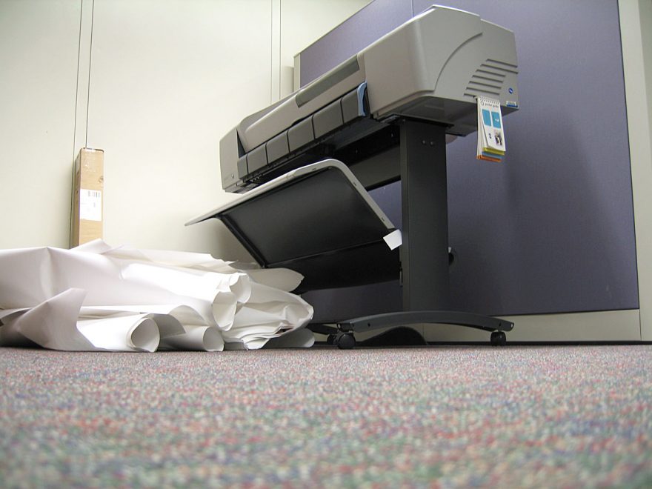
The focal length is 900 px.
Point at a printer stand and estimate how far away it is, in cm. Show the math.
Pixel: (421, 244)
Edges: (414, 324), (427, 124)
Size in pixels = √((427 - 414)² + (324 - 124)²) = 200 px
Actual size ≈ 66.4 cm
Depth = focal length · actual size / size in pixels = 900 · 66.4 / 200 = 298.8 cm
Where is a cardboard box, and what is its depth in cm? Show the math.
Pixel: (87, 196)
Edges: (84, 242), (91, 149)
Size in pixels = √((91 - 84)² + (242 - 149)²) = 93 px
Actual size ≈ 41.2 cm
Depth = focal length · actual size / size in pixels = 900 · 41.2 / 93 = 398.7 cm
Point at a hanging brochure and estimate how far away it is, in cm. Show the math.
Pixel: (490, 130)
Edges: (487, 97), (493, 161)
Size in pixels = √((493 - 487)² + (161 - 97)²) = 64 px
Actual size ≈ 21.0 cm
Depth = focal length · actual size / size in pixels = 900 · 21.0 / 64 = 295.3 cm
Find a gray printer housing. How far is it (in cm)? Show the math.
Pixel: (378, 97)
Edges: (220, 166), (513, 39)
Size in pixels = √((513 - 220)² + (166 - 39)²) = 319 px
Actual size ≈ 108.6 cm
Depth = focal length · actual size / size in pixels = 900 · 108.6 / 319 = 306.4 cm
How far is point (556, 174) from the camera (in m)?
3.251
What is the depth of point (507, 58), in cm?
306.2
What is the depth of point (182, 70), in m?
4.411
